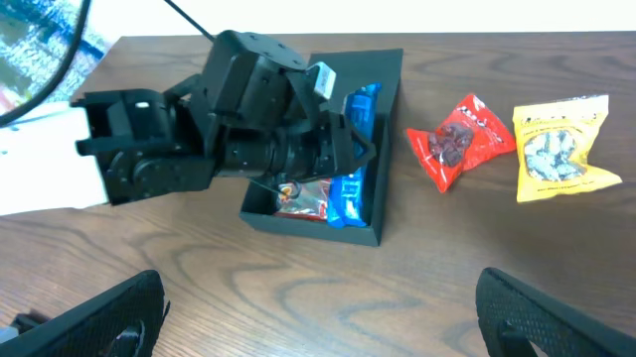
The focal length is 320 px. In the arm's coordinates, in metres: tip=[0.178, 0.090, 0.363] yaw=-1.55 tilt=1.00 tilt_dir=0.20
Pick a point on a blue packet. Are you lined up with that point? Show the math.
Blue packet: pixel (345, 191)
Where the gripper would land if lowered vertically: (395, 353)
Offset right in the picture ≈ -0.030 m
Offset up in the picture ≈ 0.160 m
Picture right, in the arm's axes = (cos(yaw), sin(yaw)) = (cos(-1.55), sin(-1.55)) = (0.021, -1.000)
Picture up, in the arm's axes = (-sin(yaw), cos(yaw)) = (1.000, 0.021)
Move = offset right × picture right + offset up × picture up = -0.030 × (0.021, -1.000) + 0.160 × (1.000, 0.021) = (0.159, 0.033) m
Target = tip + move = (0.178, 0.090) + (0.159, 0.033) = (0.337, 0.123) m
Distance to move = √(0.159² + 0.033²) = 0.162 m
Lined up (within 0.02 m)? 0.162 ≥ 0.02, so no
